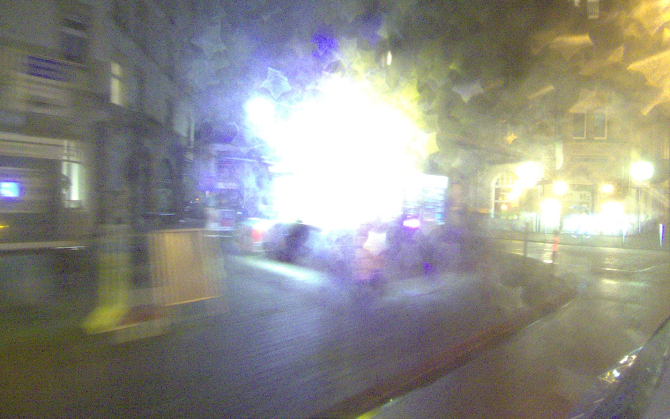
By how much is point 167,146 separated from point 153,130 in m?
2.34

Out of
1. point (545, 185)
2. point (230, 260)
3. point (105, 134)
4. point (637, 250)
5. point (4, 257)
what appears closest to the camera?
point (4, 257)

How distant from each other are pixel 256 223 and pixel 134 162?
1097 centimetres

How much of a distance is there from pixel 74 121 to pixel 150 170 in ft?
27.9

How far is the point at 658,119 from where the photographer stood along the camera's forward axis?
83.6ft

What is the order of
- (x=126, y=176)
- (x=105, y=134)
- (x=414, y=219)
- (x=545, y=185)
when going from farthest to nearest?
(x=545, y=185) → (x=126, y=176) → (x=105, y=134) → (x=414, y=219)

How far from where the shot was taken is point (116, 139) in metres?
15.3

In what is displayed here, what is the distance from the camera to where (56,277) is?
618 cm

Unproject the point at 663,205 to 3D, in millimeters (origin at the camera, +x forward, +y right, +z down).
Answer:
(28741, 27641, 20)

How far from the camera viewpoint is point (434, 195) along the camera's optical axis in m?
8.47

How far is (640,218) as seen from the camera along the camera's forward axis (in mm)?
22379

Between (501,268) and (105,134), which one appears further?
(105,134)

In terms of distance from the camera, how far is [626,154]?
66.1ft

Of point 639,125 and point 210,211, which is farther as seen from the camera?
point 639,125

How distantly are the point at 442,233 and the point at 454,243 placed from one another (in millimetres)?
594

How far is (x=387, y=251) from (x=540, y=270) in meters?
3.79

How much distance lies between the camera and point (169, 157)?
2210cm

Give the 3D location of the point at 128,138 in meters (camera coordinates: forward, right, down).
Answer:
(16.50, -9.61, -3.09)

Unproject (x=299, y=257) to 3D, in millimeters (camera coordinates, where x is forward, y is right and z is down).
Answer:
(8628, -771, 1238)

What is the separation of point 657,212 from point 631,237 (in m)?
12.8

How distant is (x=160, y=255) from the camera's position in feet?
13.7

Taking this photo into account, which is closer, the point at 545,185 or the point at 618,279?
the point at 618,279

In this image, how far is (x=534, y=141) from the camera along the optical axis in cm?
2099
